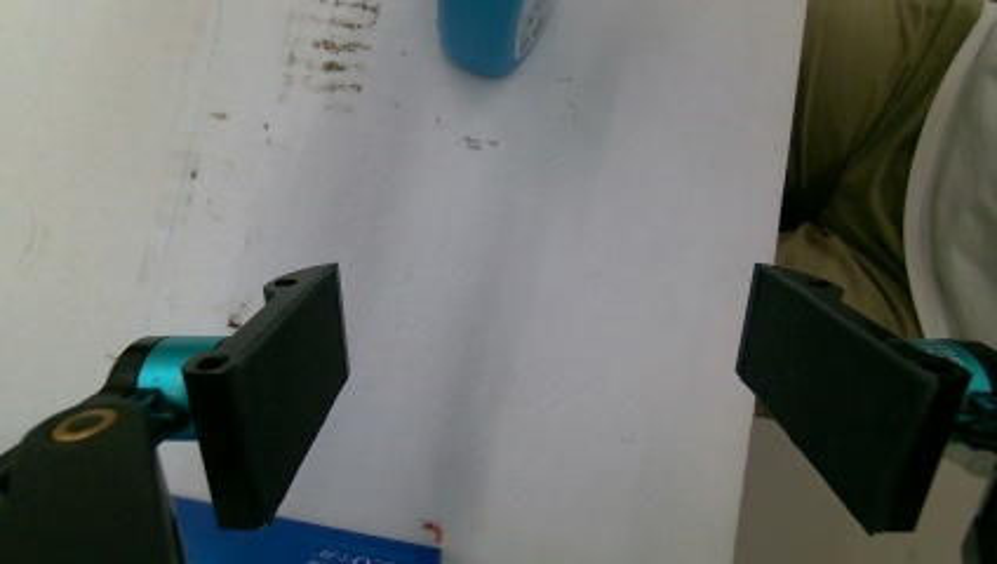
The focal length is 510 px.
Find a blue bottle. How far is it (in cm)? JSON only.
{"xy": [490, 29], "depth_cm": 21.8}
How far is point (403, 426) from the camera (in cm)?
24.4
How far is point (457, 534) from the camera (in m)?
0.241
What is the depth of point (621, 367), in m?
0.253
